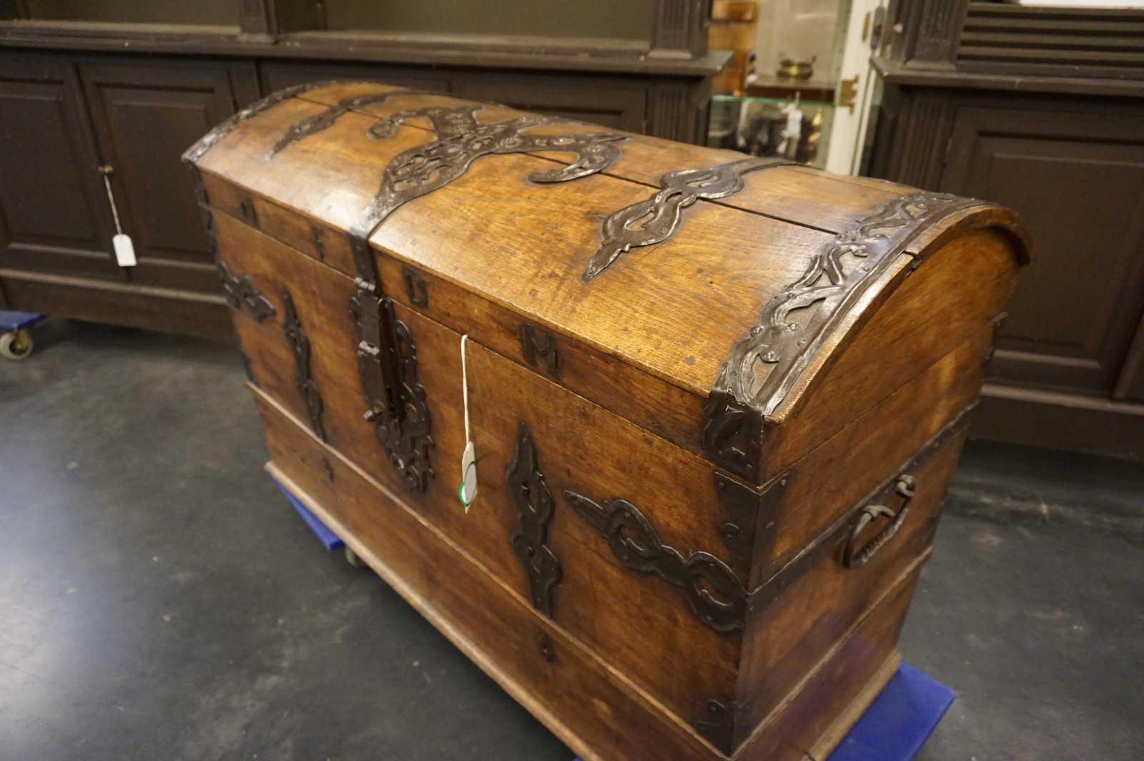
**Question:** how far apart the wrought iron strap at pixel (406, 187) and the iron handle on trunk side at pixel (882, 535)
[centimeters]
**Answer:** Somewhere around 65.0cm.

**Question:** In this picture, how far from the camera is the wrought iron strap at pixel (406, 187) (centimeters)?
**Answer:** 106.8cm.

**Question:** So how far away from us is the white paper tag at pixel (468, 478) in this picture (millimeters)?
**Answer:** That's 1020mm.

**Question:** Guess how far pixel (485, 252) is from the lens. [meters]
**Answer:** I'd estimate 0.939m.

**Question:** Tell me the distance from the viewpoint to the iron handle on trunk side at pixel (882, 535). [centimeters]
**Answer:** It's about 91.0cm away.

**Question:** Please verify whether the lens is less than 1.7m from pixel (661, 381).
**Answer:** yes

